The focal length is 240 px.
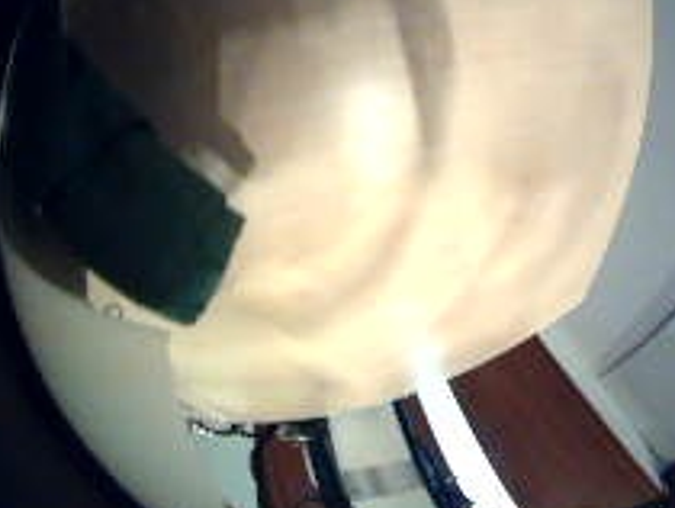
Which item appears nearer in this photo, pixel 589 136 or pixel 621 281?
pixel 589 136

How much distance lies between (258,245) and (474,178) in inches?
3.80

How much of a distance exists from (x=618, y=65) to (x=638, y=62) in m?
0.029

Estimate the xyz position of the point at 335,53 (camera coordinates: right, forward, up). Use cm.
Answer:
(-0.5, 5.7, 5.8)

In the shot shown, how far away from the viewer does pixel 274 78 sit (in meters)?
0.063

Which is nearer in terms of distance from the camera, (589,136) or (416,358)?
(589,136)

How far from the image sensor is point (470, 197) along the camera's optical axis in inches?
3.71

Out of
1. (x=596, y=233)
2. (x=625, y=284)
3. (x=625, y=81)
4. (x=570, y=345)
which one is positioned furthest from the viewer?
(x=570, y=345)

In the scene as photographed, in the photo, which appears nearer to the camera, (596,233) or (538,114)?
(538,114)

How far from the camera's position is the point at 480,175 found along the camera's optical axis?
0.087m

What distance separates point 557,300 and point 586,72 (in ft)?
0.753

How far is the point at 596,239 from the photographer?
0.440 ft

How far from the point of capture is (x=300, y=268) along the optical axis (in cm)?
11.7

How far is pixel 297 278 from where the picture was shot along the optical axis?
0.396 feet

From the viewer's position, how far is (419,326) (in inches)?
6.40

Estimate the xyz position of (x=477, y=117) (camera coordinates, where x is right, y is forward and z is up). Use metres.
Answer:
(0.050, 0.069, 0.050)

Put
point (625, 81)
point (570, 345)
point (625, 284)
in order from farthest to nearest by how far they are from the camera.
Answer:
point (570, 345) > point (625, 284) > point (625, 81)

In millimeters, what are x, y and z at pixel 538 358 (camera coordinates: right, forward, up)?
(857, 885, -580)

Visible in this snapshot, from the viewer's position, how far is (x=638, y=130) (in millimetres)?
63

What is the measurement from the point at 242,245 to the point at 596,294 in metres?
1.192

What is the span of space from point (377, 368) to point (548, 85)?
0.224 m

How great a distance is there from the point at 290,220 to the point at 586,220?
7.75 inches

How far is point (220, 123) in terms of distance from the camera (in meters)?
0.073
